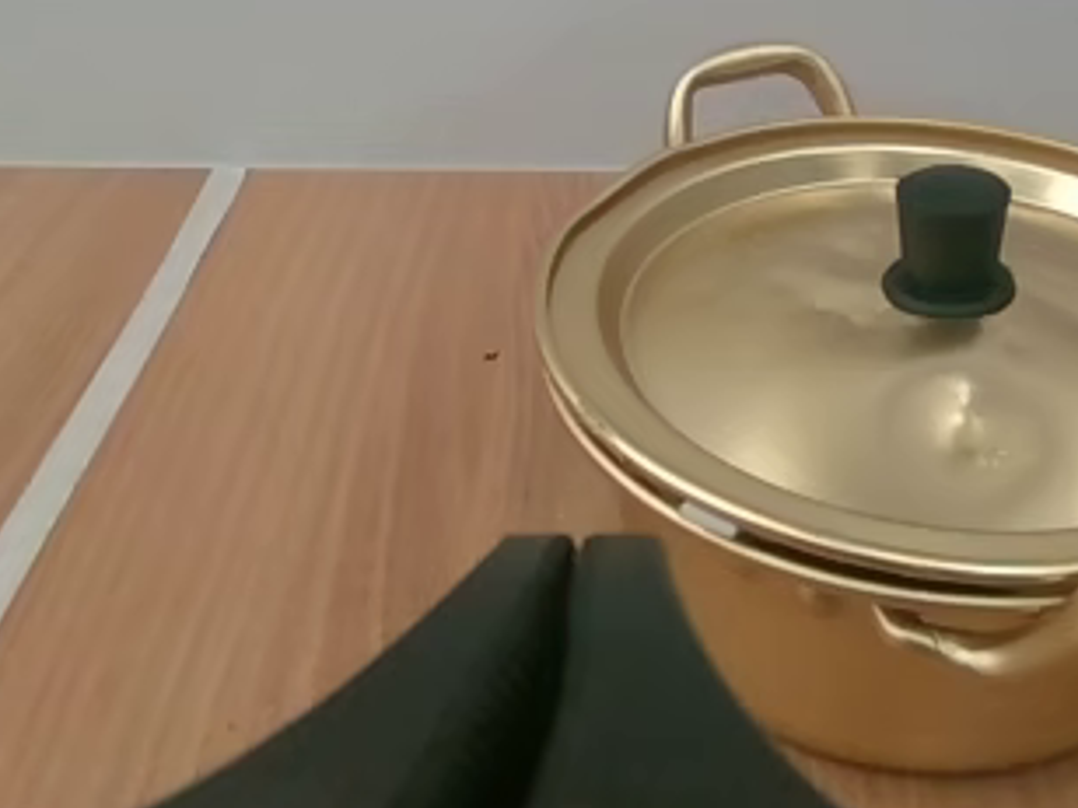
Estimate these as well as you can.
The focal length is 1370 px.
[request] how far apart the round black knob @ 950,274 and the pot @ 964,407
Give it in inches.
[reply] About 1.2 inches.
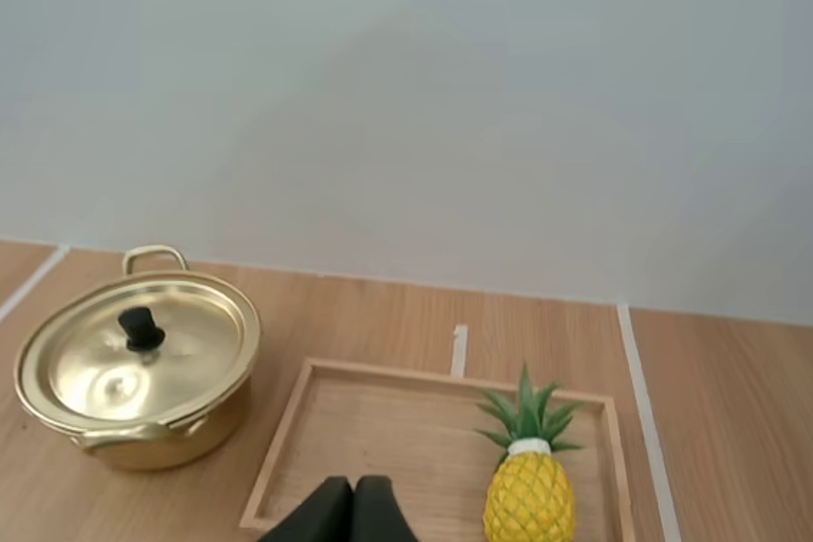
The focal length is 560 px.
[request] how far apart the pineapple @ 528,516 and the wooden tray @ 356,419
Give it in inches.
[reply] About 6.7 inches.
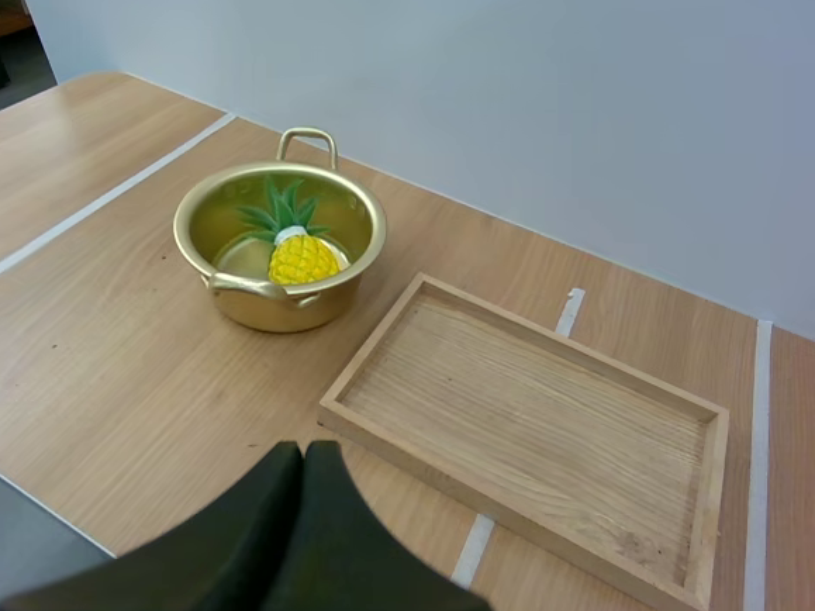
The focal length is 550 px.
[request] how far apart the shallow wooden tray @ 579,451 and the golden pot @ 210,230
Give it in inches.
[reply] About 13.5 inches.
